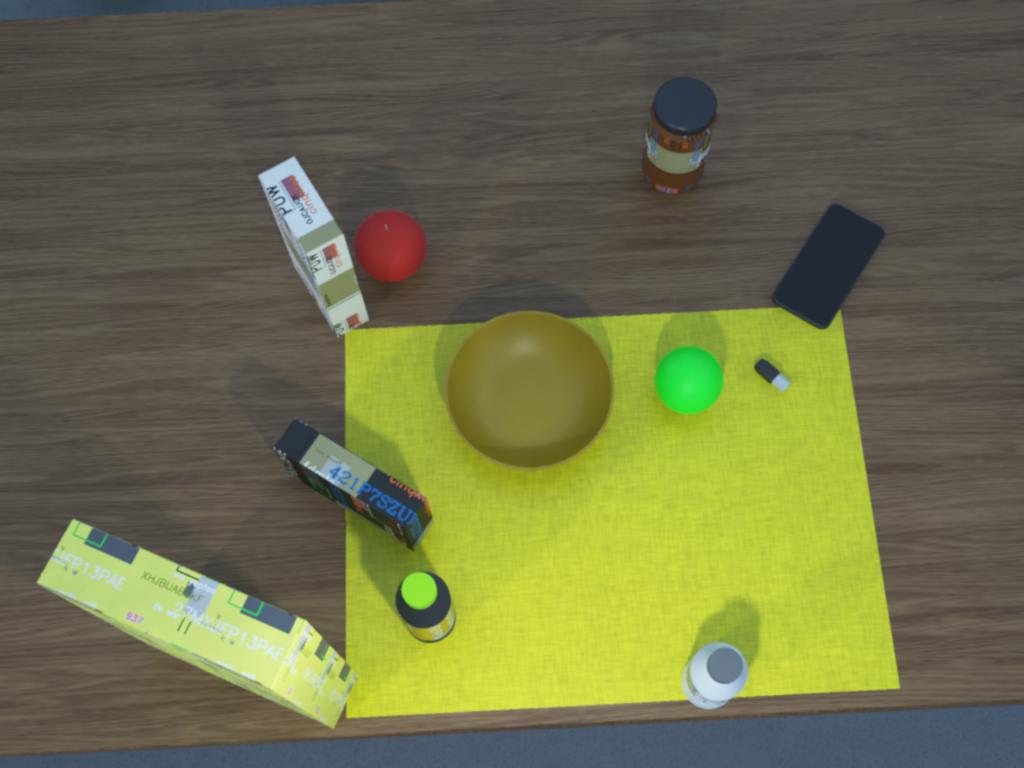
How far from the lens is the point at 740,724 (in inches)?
78.74

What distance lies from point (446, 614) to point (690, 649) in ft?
0.811

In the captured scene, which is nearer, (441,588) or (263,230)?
(441,588)

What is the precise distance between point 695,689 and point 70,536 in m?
0.556

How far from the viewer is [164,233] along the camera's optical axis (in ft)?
4.478

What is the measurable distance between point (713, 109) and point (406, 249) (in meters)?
0.344

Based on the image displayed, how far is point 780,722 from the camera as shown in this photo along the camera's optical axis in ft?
6.562

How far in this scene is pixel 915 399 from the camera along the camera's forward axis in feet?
4.216

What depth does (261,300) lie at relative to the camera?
133.5 centimetres

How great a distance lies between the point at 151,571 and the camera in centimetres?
92.2

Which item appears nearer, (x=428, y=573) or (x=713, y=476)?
(x=428, y=573)

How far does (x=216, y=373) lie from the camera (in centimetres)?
130.6

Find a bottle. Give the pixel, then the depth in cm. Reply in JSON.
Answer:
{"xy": [714, 675], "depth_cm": 107.3}

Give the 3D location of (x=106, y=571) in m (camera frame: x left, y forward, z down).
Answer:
(0.302, 0.923, 0.139)

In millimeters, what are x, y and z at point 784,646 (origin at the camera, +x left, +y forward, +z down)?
(-263, 1197, 253)

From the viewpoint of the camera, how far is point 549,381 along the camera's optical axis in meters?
1.293

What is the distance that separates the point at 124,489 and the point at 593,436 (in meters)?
0.479

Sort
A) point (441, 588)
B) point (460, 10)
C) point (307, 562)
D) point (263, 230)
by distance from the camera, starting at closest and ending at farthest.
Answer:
1. point (441, 588)
2. point (307, 562)
3. point (263, 230)
4. point (460, 10)

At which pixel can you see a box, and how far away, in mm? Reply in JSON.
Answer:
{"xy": [315, 245], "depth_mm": 1136}
